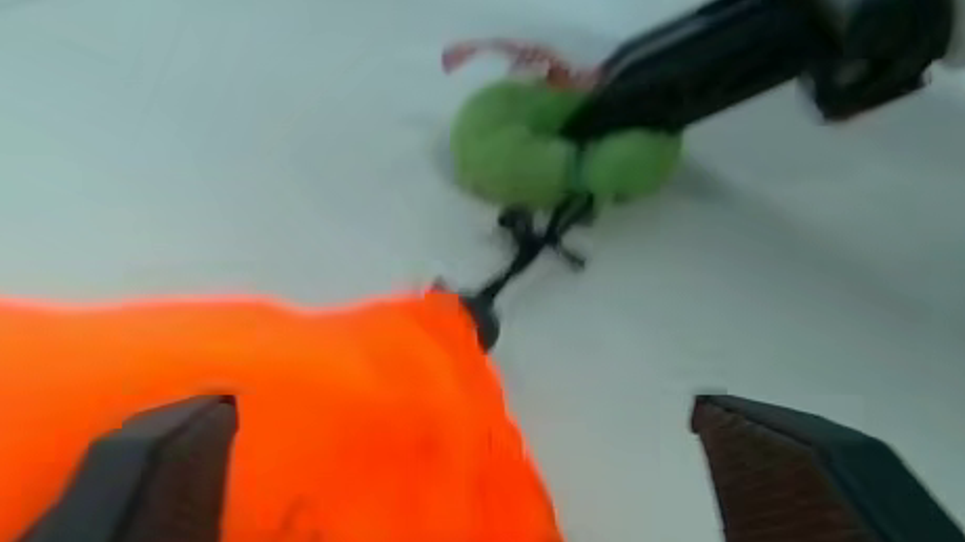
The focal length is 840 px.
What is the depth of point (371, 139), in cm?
27.3
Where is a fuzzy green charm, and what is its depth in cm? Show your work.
Location: (514, 160)
Endpoints: (451, 132), (675, 164)
Size in pixels = sqrt((675 - 451)^2 + (164 - 132)^2) = 226 px
Real size: about 7.0 cm
Depth = focal length * real size / size in pixels = 840 * 7.0 / 226 = 26.0 cm
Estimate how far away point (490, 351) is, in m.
0.201
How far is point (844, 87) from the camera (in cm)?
23.4
